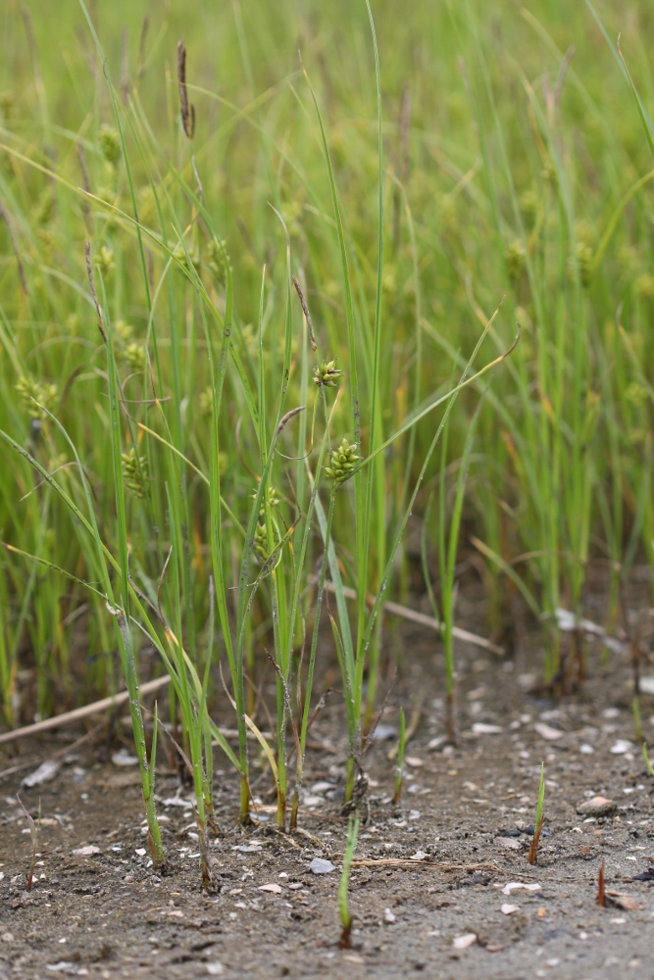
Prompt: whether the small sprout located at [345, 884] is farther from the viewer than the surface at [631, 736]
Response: nope

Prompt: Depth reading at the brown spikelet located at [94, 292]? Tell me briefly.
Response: Approximately 336 mm.

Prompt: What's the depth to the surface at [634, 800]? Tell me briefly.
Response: Somewhere near 411 mm.

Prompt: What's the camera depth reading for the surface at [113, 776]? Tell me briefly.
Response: The surface at [113, 776] sits about 443 mm away.

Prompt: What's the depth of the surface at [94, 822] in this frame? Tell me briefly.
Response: Roughly 414 mm from the viewpoint.

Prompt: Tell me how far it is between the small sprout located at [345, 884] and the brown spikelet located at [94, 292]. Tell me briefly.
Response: 153 mm or so.

